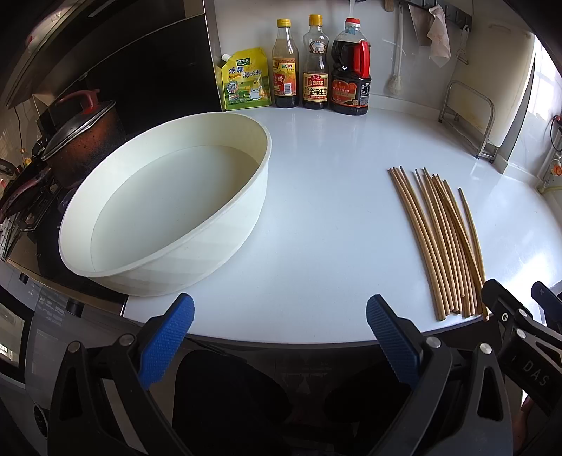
Of the two, point [361, 71] and the big white basin near [169, 217], the farther is point [361, 71].
Point [290, 240] sits 23.0 centimetres from the camera.
The range from the camera to point [431, 248] is 20.4 centimetres.
Point [304, 193] is at a depth of 27.5 centimetres.
Point [319, 323] lies at roughly 17.3 centimetres from the camera.
The camera is separated from point [412, 231] by 22.8 centimetres.
The distance between the lens and point [214, 201] is 24.0 centimetres.
